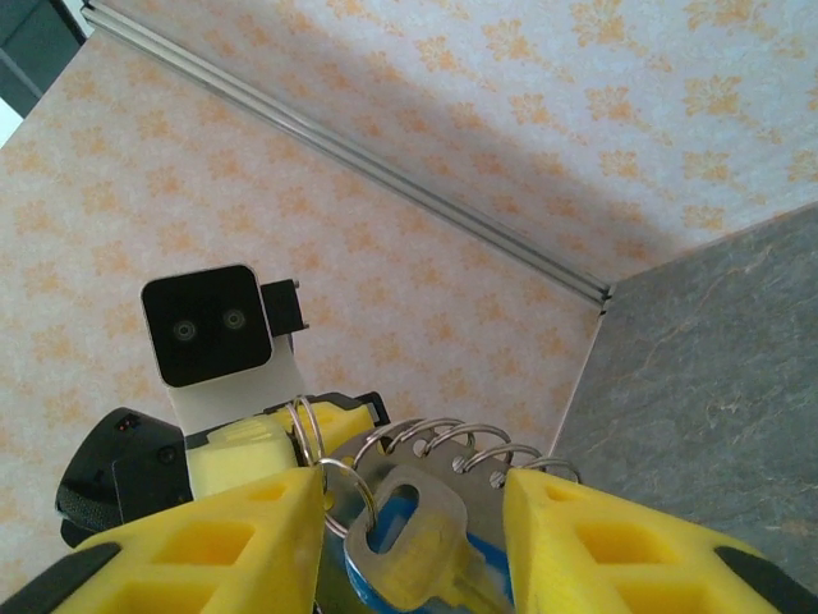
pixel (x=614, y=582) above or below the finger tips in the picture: below
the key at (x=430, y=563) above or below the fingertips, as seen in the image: below
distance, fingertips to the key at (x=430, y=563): 0.8 inches
